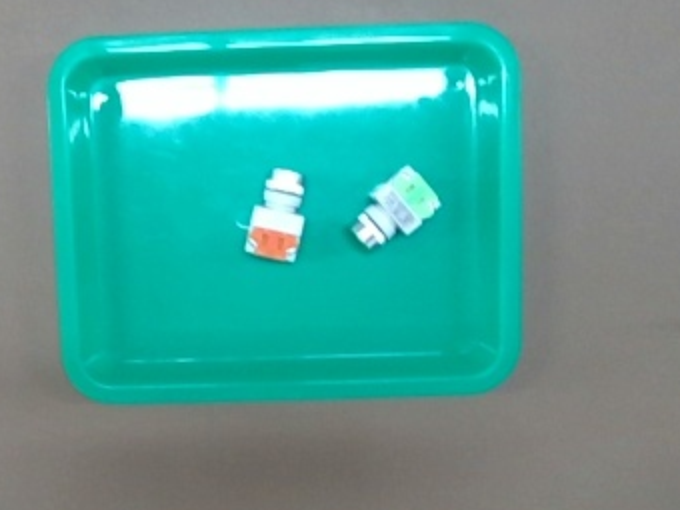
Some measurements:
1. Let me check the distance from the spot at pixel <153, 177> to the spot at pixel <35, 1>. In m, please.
about 0.155 metres
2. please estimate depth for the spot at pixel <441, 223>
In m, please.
about 0.591 metres
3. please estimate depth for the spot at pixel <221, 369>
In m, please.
about 0.575 metres
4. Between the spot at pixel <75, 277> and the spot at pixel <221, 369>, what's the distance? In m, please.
about 0.128 metres
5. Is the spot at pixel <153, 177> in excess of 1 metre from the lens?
nope
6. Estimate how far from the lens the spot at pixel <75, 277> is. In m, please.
about 0.539 metres
